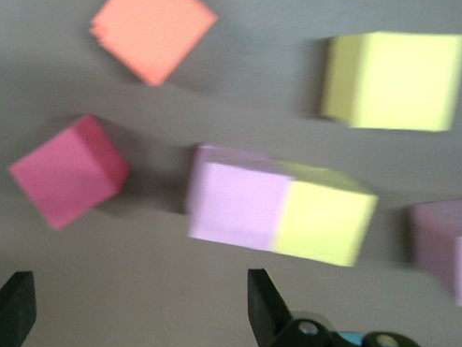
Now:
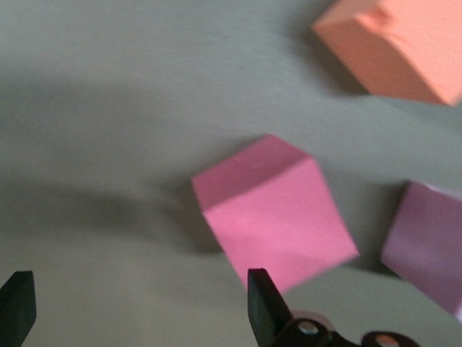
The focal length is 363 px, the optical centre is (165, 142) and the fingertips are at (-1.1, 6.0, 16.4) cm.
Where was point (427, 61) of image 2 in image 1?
[136, 57]
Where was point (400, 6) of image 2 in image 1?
[110, 21]
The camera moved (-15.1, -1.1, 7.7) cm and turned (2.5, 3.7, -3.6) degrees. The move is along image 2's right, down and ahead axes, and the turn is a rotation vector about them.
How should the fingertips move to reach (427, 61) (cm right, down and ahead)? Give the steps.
Match in image 1: (136, 57)
Lens distortion: small
With the camera's turn undone = (136, 57) rotated by (-2.5, -3.7, 3.6) degrees = (118, 71)
Shift in x = 118 - 427 = -309 px
Pixels from centre = 118 - 165 = -47 px
Depth = (focal length * move right - pixels from centre * move ahead) / shift = (363 * (-15.1) - (-47) * 7.7) / (-309) = (-5481.3 - (-361.9)) / (-309) = -5119.4 / (-309) = 16.6 cm
Right of the camera ≈ 12.1 cm
Down from the camera ≈ -3.8 cm
Offset = (right, down, depth) - fingertips = (12.1, -3.8, 16.6) - (-1.1, 6.0, 16.4) = (13.2, -9.8, 0.2) cm
Between the fingers? no
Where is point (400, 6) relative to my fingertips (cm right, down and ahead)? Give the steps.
Match in image 1: (110, 21)
Lens distortion: small
With the camera's turn undone = (110, 21) rotated by (-2.5, -3.7, 3.6) degrees = (94, 33)
Shift in x = 94 - 400 = -306 px
Pixels from centre = 94 - 165 = -71 px
Depth = (focal length * move right - pixels from centre * move ahead) / shift = (363 * (-15.1) - (-71) * 7.7) / (-306) = (-5481.3 - (-546.7)) / (-306) = -4934.6 / (-306) = 16.1 cm
Right of the camera = (x - centre x) * depth / focal length = (400 - 165) * 16.1 / 363 = 10.4 cm
Down from the camera = (y - centre y) * depth / focal length = (6 - 142) * 16.1 / 363 = -6.0 cm
Offset = (right, down, depth) - fingertips = (10.4, -6.0, 16.1) - (-1.1, 6.0, 16.4) = (11.5, -12.0, -0.3) cm
Between the fingers? no
